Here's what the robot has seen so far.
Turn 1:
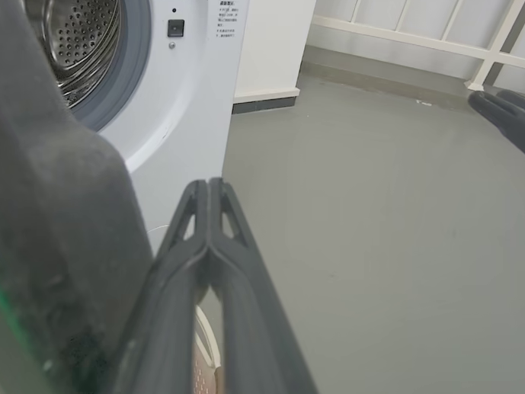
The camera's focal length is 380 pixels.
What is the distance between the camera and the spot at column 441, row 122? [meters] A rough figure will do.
1.6 m.

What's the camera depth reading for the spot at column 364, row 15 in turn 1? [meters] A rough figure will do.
1.8 m.

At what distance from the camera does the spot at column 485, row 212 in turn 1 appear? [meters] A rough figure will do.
1.1 m.

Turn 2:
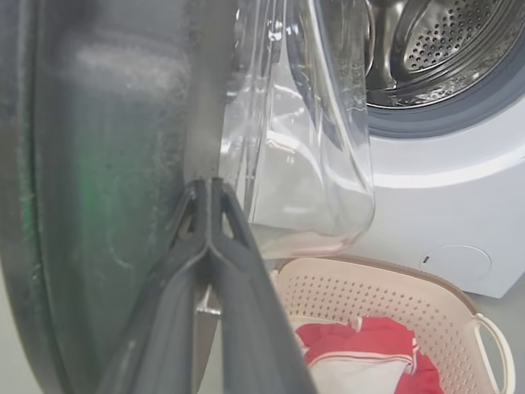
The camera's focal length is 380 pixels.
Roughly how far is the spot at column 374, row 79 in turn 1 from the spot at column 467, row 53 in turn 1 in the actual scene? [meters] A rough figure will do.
0.4 m.

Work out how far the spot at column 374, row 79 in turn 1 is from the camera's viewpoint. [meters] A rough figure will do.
1.8 m.

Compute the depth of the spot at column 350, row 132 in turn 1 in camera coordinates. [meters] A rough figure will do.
1.4 m.

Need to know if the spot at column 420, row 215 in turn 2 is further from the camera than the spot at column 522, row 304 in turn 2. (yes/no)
No.

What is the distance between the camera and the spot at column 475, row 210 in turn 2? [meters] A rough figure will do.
0.6 m.

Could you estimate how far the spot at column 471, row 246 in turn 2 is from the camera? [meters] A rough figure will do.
0.7 m.

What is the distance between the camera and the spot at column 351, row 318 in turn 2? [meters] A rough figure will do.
0.7 m.

